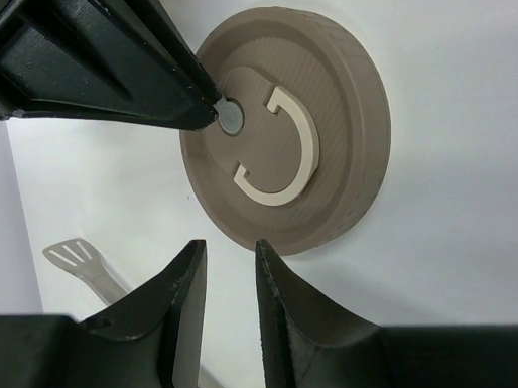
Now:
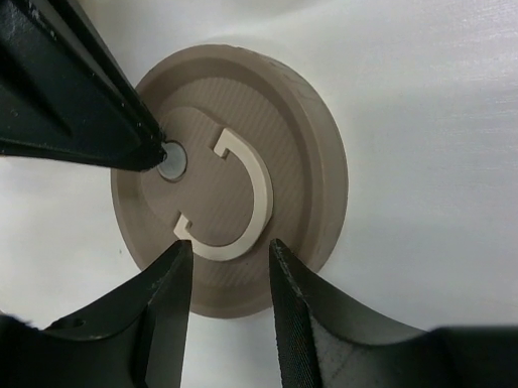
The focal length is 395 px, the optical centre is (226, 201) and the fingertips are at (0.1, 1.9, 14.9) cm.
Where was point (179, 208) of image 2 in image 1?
[238, 159]
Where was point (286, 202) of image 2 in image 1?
[331, 153]
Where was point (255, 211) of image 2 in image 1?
[303, 162]
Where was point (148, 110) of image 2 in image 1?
[206, 71]
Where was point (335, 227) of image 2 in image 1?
[376, 175]
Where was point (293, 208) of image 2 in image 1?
[338, 159]
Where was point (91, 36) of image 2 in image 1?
[150, 6]
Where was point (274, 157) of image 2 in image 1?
[321, 112]
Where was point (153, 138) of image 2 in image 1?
[204, 99]
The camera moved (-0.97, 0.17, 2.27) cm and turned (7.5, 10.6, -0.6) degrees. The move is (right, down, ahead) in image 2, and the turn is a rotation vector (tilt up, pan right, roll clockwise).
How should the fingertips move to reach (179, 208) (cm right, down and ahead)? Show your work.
Match in image 1: (238, 159)
Lens distortion: small
Without the rotation = (238, 159) rotated by (-7.5, -10.6, 0.6) degrees = (165, 211)
Disparity in x = 165 - 179 = -14 px
Pixels from centre = 165 - 226 = -61 px
Depth = (focal length · move right - pixels from centre · move ahead) / disparity = (395 · (-0.97) - (-61) · 2.27) / (-14) = (-383.15 - (-138.47)) / (-14) = -244.68 / (-14) = 17.5 cm
Right of the camera = (x - centre x) · depth / focal length = (179 - 226) · 17.5 / 395 = -2.1 cm
Down from the camera = (y - centre y) · depth / focal length = (208 - 201) · 17.5 / 395 = 0.3 cm
Offset = (right, down, depth) - fingertips = (-2.1, 0.3, 17.5) - (0.1, 1.9, 14.9) = (-2.2, -1.6, 2.6) cm
Would the fingertips close on that exact spot? no
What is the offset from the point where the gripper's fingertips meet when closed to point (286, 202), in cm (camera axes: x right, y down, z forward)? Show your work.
Match in image 1: (331, 153)
Lens distortion: small
Without the rotation = (331, 153) rotated by (-7.5, -10.6, 0.6) degrees = (255, 206)
Disparity in x = 255 - 286 = -31 px
Pixels from centre = 255 - 226 = 29 px
Depth = (focal length · move right - pixels from centre · move ahead) / disparity = (395 · (-0.97) - 29 · 2.27) / (-31) = (-383.15 - 65.83) / (-31) = -448.98 / (-31) = 14.5 cm
Right of the camera = (x - centre x) · depth / focal length = (286 - 226) · 14.5 / 395 = 2.2 cm
Down from the camera = (y - centre y) · depth / focal length = (202 - 201) · 14.5 / 395 = 0.0 cm
Offset = (right, down, depth) - fingertips = (2.2, 0.0, 14.5) - (0.1, 1.9, 14.9) = (2.1, -1.9, -0.4) cm
Would the fingertips close on that exact spot? maybe
